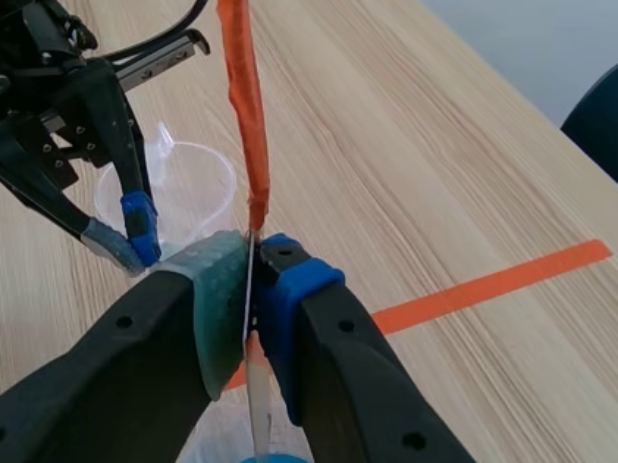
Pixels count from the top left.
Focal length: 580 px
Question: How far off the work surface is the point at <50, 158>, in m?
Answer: 0.181

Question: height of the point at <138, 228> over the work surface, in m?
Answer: 0.175

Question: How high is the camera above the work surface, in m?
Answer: 0.359

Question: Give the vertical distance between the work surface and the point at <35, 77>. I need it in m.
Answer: 0.215

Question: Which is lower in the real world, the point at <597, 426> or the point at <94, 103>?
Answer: point at <597, 426>

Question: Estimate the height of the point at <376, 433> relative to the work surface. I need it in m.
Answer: 0.294

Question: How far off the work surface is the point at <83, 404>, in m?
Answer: 0.292

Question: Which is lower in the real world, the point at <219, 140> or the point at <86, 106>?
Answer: point at <219, 140>

